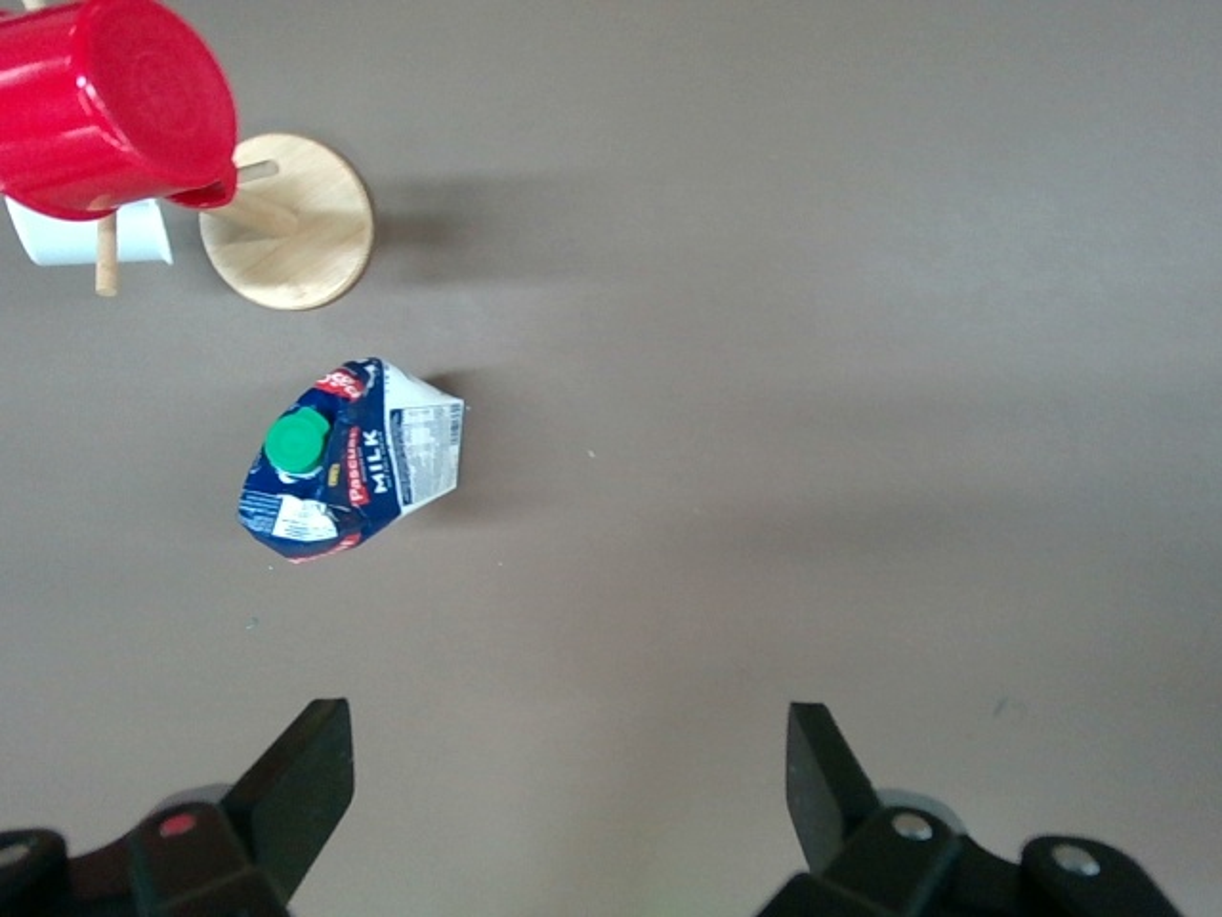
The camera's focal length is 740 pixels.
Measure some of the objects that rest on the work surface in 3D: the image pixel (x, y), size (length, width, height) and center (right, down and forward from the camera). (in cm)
blue milk carton: [369, 444], [10.0, 8.0, 20.1], [-14.4, -0.5, 48.0] cm

